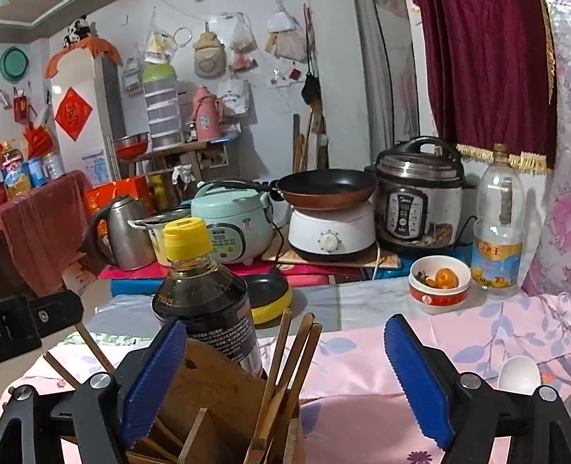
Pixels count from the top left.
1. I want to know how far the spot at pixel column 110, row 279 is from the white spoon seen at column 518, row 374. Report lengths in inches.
39.8 in
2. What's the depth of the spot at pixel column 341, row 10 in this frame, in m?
1.616 m
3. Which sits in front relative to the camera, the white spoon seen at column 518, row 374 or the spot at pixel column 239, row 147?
the white spoon seen at column 518, row 374
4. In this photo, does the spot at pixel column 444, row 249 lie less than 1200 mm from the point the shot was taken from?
yes
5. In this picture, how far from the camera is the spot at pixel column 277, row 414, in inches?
6.9 in
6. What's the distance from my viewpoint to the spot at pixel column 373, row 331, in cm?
43.3 cm
